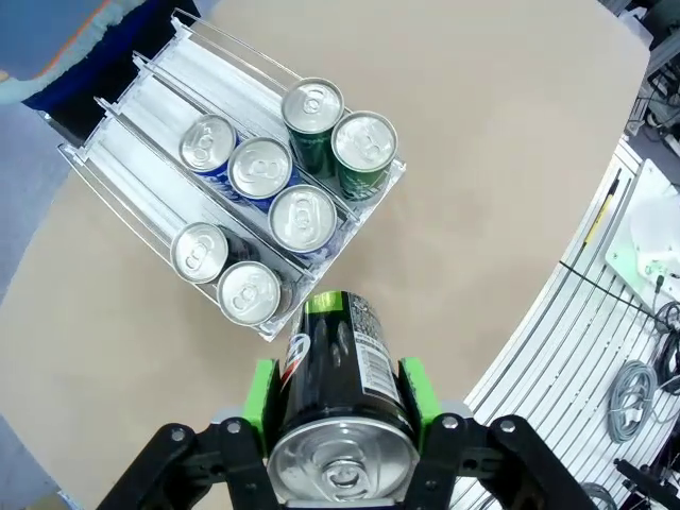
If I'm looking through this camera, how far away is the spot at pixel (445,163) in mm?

431

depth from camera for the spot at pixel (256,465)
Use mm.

86

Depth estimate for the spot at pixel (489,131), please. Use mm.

435

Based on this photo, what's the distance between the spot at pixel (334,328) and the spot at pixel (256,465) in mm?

75

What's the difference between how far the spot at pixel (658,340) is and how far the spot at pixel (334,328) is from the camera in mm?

387

